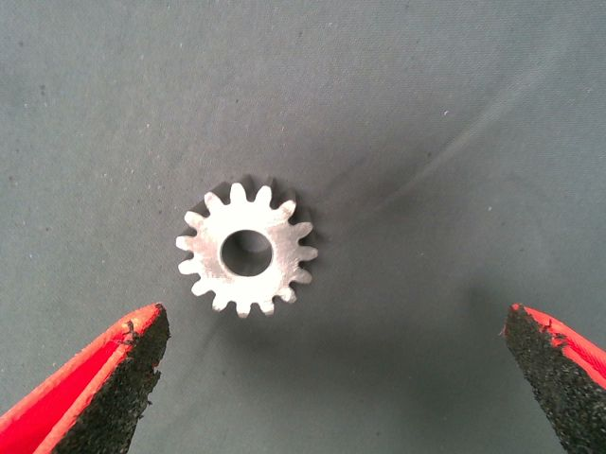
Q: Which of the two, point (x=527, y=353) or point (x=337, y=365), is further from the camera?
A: point (x=337, y=365)
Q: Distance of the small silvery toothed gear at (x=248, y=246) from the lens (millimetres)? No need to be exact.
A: 129 mm
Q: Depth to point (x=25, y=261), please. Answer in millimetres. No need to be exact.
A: 129 mm
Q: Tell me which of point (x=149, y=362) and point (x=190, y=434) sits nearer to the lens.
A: point (x=149, y=362)
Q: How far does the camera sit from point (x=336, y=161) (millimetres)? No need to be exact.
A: 125 mm
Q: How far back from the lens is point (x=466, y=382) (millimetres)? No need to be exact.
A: 150 mm
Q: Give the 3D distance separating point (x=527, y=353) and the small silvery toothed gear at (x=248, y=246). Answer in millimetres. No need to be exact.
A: 89 mm
